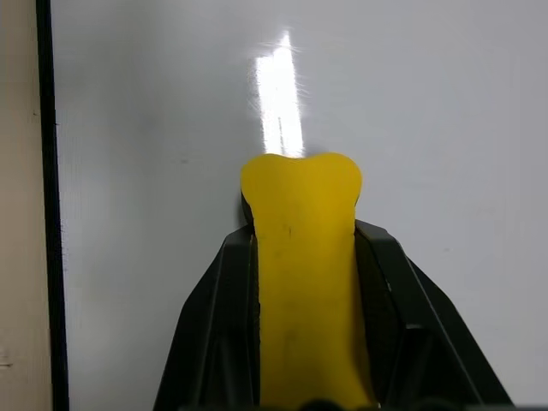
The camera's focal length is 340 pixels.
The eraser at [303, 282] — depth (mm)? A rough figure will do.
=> 81 mm
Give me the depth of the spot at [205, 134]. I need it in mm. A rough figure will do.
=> 110 mm
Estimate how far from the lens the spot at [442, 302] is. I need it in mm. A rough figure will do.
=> 66 mm
